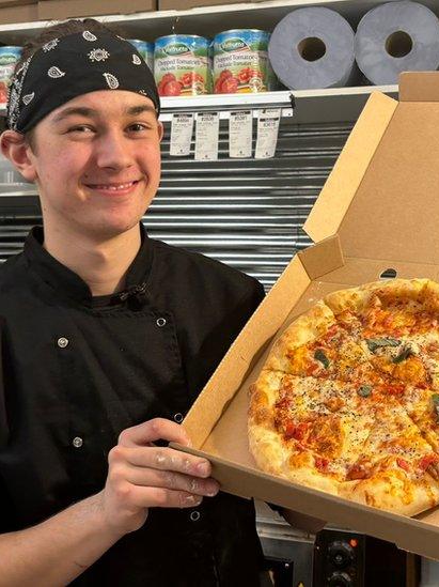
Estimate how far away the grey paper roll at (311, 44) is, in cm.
227.5
